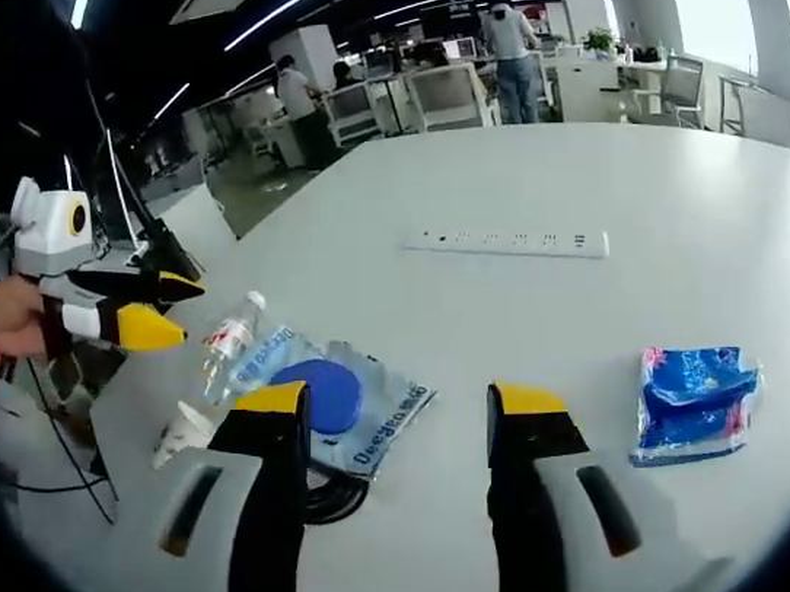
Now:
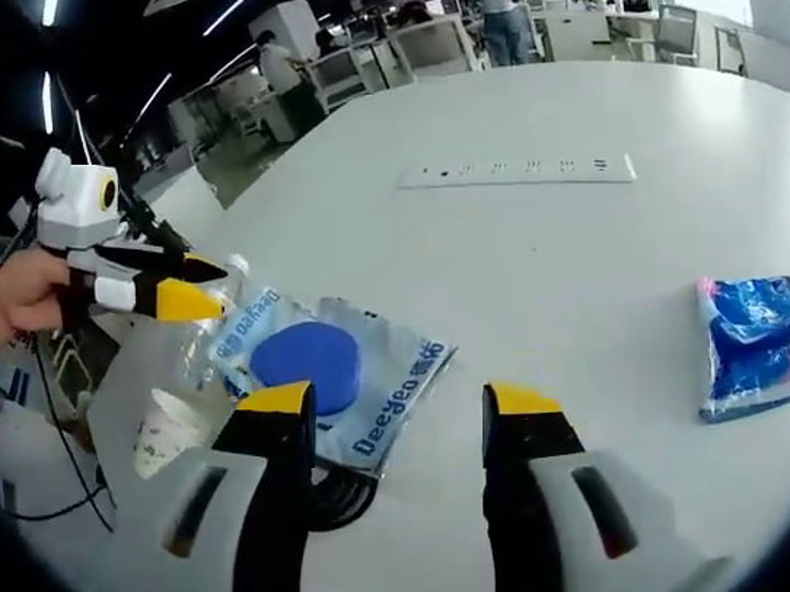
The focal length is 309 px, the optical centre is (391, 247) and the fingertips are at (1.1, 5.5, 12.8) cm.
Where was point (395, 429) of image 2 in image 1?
[386, 447]
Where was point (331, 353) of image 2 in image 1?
[337, 387]
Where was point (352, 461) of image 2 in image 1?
[352, 468]
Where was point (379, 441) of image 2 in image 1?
[374, 454]
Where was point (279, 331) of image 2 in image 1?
[292, 365]
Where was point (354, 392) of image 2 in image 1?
[355, 418]
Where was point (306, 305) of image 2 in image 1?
[317, 344]
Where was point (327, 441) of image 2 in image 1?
[332, 453]
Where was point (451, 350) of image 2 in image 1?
[432, 393]
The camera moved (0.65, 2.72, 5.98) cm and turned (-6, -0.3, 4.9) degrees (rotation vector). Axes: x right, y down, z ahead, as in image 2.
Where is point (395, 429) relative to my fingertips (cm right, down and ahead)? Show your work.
In image 1: (386, 447)
Lens distortion: too large to triangulate
Depth by eye ≈ 14.1 cm
Right of the camera ≈ 0.2 cm
Down from the camera ≈ 9.5 cm
From the fingertips = (right, down, depth) - fingertips = (0.2, 9.5, 14.1) - (1.1, 5.5, 12.8) = (-0.9, 4.0, 1.3) cm
Would the fingertips close on that exact spot? no
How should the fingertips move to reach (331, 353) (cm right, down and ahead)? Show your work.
In image 1: (337, 387)
Lens distortion: small
With the camera's turn undone = (337, 387) rotated by (6, 0.3, -4.9) degrees = (351, 353)
Parallax in x = 351 - 331 = 20 px
Pixels from centre = 351 - 391 = -40 px
Depth = (focal length · move right - pixels from centre · move ahead) / parallax = (309 · 0.65 - (-40) · 5.98) / 20 = (200.85 - (-239.2)) / 20 = 440.05 / 20 = 22.0 cm
Right of the camera ≈ -4.5 cm
Down from the camera ≈ 8.0 cm
From the fingertips = (right, down, depth) - fingertips = (-4.5, 8.0, 22.0) - (1.1, 5.5, 12.8) = (-5.6, 2.5, 9.2) cm
Would the fingertips close on that exact spot? no
